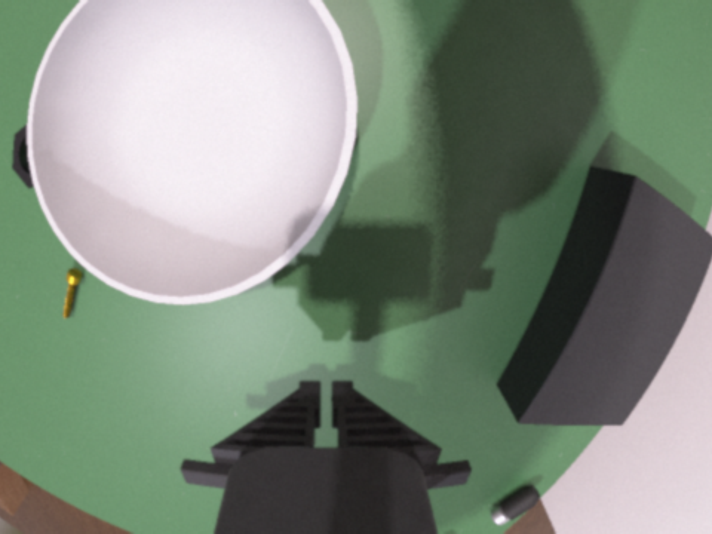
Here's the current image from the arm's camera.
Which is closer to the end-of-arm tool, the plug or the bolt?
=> the bolt
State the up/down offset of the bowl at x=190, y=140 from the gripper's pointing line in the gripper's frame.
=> up by 11 cm
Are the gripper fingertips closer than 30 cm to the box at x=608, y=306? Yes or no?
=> yes
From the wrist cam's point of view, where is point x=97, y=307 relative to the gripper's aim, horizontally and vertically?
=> left by 14 cm; up by 2 cm
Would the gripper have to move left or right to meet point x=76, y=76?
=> left
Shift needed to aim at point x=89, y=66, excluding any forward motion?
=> left by 10 cm; up by 15 cm
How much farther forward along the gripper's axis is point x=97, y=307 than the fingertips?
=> 3 cm
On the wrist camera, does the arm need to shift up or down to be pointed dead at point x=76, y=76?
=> up
